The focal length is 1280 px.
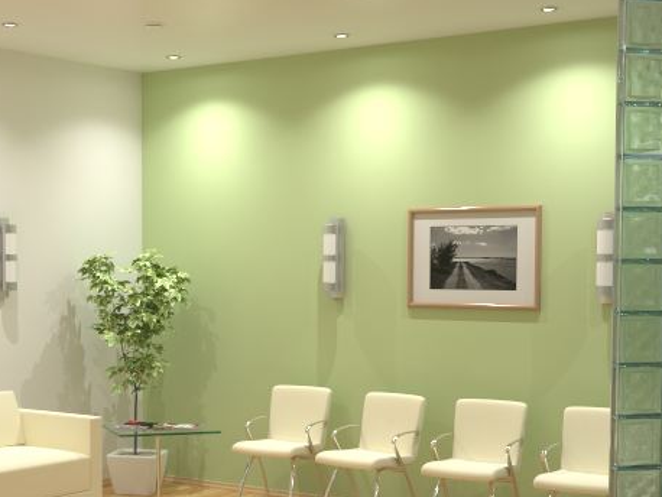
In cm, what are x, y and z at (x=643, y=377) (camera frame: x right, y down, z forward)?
(120, 50, 505)

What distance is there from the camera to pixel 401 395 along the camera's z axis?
29.4 ft

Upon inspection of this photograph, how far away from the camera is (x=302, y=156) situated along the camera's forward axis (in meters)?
9.67

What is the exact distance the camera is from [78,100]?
994 cm

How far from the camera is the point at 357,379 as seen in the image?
9379 millimetres

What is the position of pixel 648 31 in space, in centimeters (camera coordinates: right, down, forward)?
(120, -82, 506)

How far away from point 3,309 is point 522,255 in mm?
3734

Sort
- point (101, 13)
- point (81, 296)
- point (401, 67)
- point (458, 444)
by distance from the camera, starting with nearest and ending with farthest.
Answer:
point (101, 13)
point (458, 444)
point (401, 67)
point (81, 296)

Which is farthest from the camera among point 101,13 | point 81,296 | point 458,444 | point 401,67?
point 81,296

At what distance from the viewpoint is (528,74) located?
8698mm

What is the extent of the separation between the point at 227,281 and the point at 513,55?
9.32ft

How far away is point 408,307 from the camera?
30.0ft

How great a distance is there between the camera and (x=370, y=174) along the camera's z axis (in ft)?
30.7

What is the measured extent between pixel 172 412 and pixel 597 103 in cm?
419

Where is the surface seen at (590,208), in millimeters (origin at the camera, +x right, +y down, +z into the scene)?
(1656, -247, 8445)

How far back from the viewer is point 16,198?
9.38m

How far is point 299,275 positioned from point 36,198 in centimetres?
206

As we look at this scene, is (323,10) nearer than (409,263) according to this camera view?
Yes

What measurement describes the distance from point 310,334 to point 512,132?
2142 mm

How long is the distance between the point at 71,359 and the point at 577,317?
388 centimetres

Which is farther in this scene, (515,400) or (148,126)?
(148,126)

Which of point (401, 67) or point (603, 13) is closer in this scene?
point (603, 13)

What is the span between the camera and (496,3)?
7.93m
